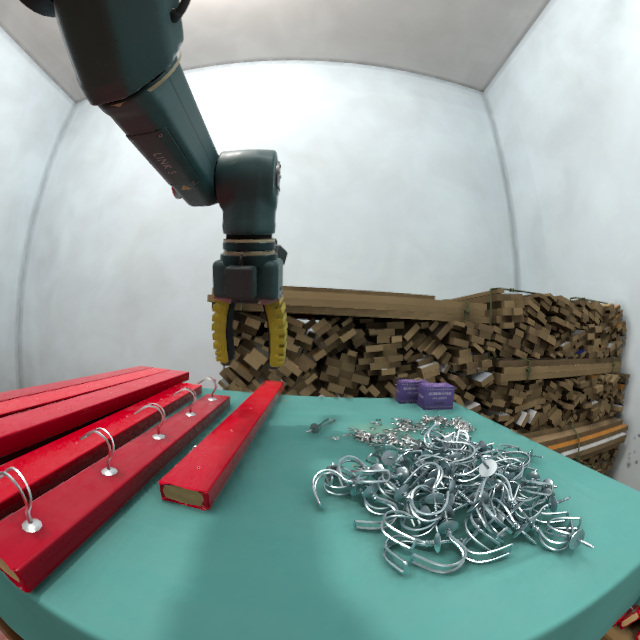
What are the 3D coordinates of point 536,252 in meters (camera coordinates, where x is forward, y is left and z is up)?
(1.263, -1.180, 0.368)

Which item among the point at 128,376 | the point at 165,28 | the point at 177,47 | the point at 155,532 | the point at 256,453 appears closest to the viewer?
the point at 165,28

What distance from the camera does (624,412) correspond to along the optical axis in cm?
63.8

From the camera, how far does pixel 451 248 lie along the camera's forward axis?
56.90 inches

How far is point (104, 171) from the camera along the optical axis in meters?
1.401

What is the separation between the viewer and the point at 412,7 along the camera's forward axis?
0.917m

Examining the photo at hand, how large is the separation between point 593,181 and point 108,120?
2983 millimetres

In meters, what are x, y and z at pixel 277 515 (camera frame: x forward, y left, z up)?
(0.186, 0.032, -0.148)

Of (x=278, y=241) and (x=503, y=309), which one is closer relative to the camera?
(x=503, y=309)

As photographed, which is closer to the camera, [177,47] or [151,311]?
[177,47]

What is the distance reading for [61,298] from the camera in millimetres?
1368

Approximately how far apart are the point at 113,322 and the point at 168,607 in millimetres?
1705

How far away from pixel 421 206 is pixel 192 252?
124.8 centimetres

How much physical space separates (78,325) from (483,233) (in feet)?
8.139

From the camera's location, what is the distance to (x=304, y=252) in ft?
4.661

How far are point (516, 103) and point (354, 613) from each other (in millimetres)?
2218

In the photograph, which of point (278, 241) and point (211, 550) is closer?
point (211, 550)

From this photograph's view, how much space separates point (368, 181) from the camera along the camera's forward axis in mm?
1443

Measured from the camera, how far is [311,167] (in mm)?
1437

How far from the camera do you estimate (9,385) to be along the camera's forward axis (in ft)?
4.010

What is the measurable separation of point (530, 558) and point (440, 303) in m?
0.679

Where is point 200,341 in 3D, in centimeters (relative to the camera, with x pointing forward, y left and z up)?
(139.1, 60.3, -10.8)

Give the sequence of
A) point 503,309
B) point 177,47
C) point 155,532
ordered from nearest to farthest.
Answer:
point 177,47 < point 155,532 < point 503,309
